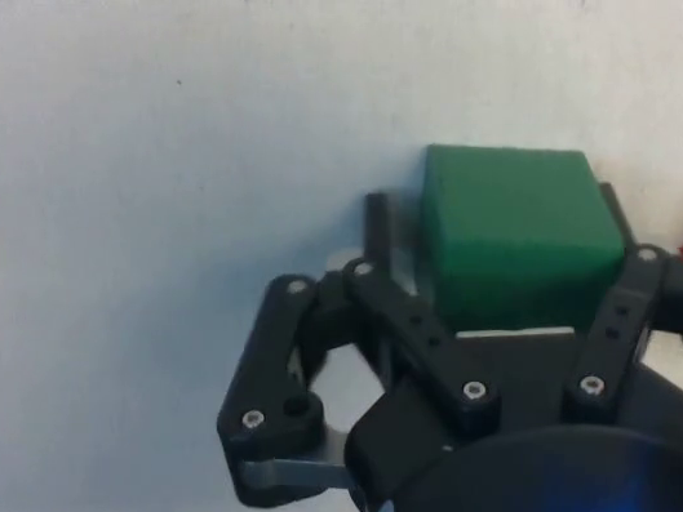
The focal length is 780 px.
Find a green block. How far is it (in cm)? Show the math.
Pixel: (523, 239)
Edges: (422, 237), (622, 237)
Apparent span = 622 - 422 = 200 px
Real span ~ 5.8 cm
Distance from the camera = focal length * real span / apparent span = 780 * 5.8 / 200 = 22.6 cm
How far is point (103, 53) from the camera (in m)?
0.223
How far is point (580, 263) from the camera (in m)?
0.210
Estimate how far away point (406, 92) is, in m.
0.233
